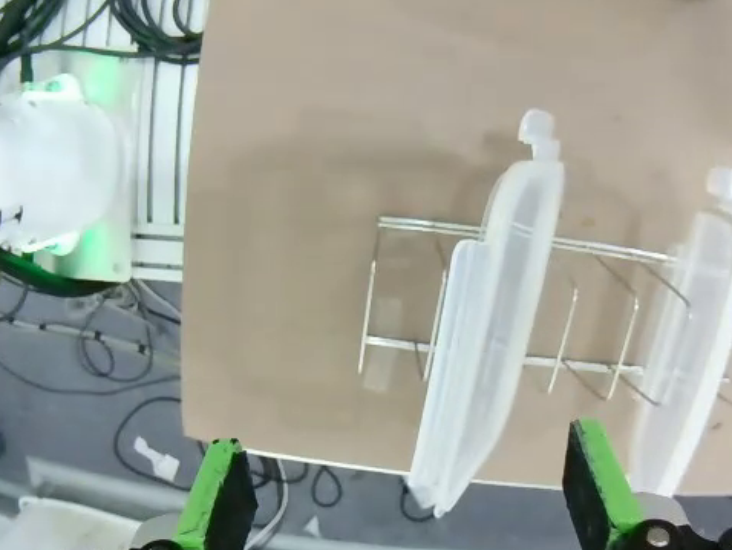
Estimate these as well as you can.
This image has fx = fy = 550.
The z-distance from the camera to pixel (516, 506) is 145.7 centimeters.
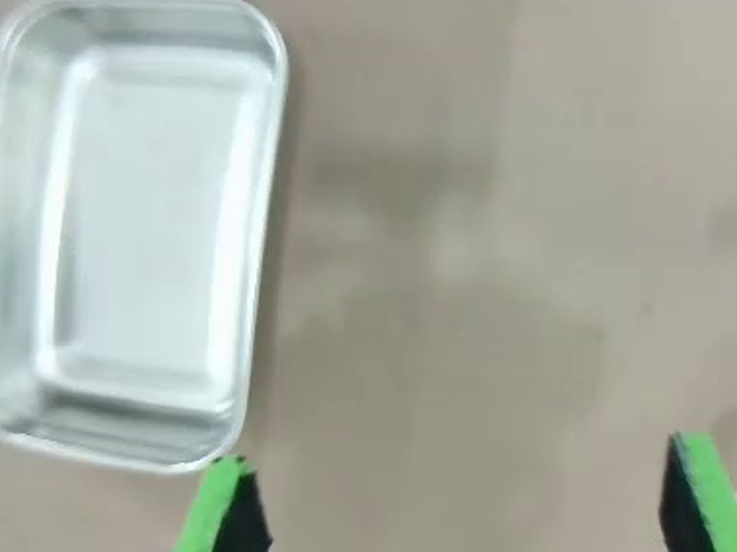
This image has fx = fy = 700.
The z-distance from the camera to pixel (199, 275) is 31.5 centimeters.
